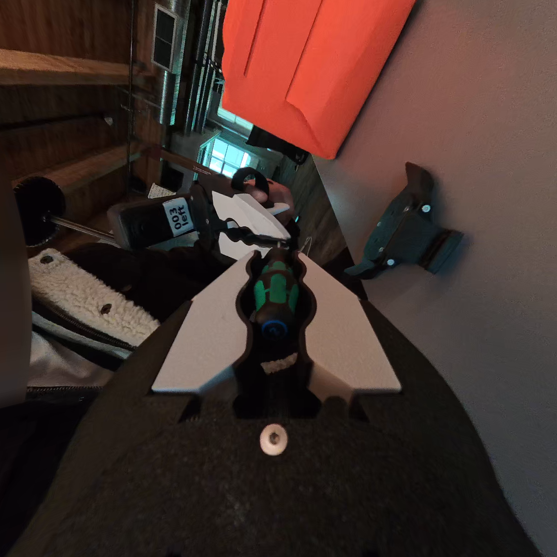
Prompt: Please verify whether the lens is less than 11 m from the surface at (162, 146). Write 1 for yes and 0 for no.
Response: 1

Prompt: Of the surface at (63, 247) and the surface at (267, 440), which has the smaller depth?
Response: That would be the surface at (267, 440).

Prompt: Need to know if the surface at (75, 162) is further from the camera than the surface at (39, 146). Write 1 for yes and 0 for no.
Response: 1

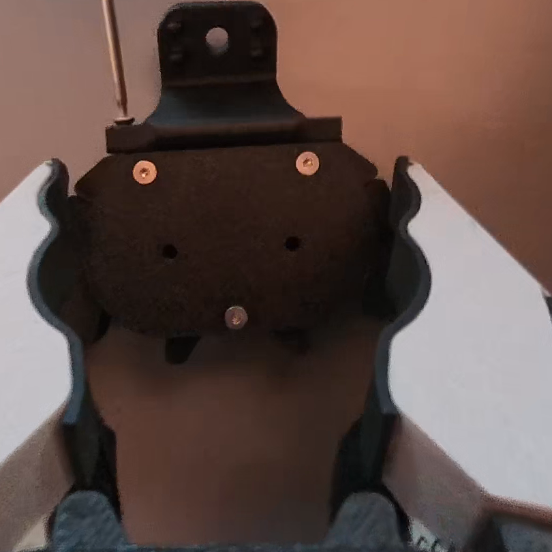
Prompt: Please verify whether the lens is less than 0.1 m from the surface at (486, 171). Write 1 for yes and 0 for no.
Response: 0

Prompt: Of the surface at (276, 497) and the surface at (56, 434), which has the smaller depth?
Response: That would be the surface at (56, 434).

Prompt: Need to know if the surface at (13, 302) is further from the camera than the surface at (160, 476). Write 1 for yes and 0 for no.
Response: 0

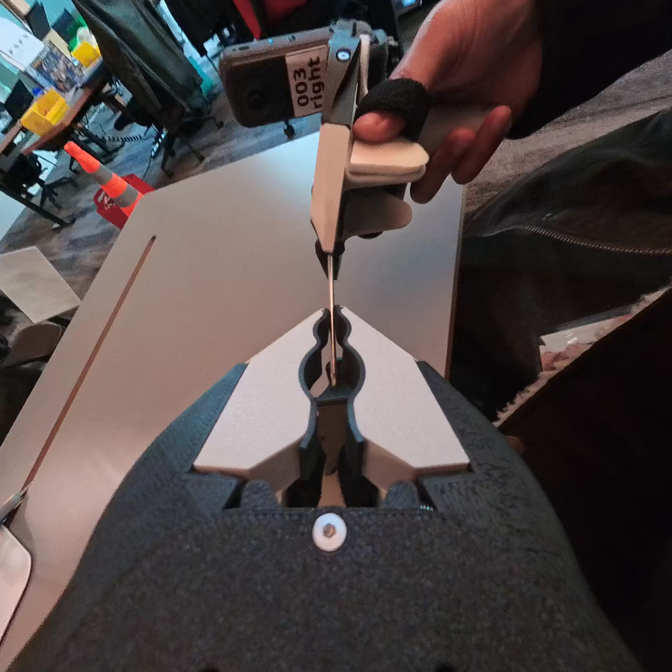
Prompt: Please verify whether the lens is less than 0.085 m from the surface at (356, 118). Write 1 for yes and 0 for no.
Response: 0

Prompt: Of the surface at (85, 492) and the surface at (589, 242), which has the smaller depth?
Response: That would be the surface at (589, 242).

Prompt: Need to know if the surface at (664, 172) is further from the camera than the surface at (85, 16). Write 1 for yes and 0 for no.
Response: 0

